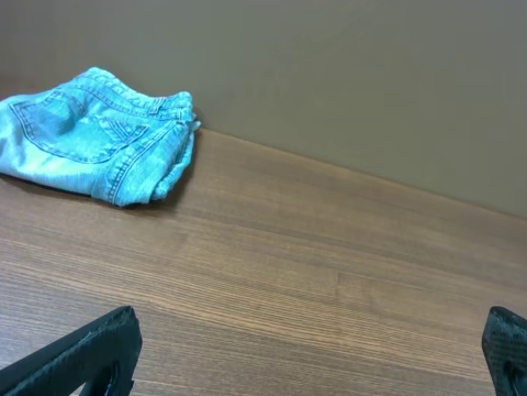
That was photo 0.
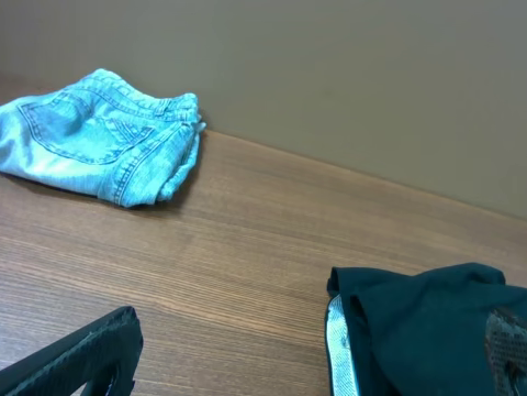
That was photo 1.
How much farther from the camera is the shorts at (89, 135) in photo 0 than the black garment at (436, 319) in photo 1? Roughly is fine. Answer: 9 cm.
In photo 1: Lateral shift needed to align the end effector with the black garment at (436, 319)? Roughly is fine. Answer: Right 11 cm.
